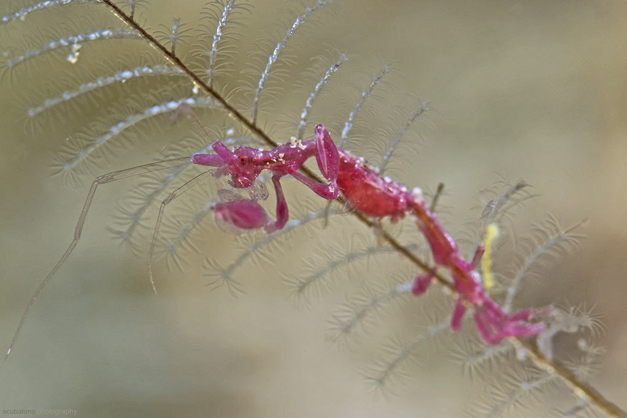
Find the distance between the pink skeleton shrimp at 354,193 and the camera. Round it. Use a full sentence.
Along the camera's viewing axis, the pink skeleton shrimp at 354,193 is 1 inch out.

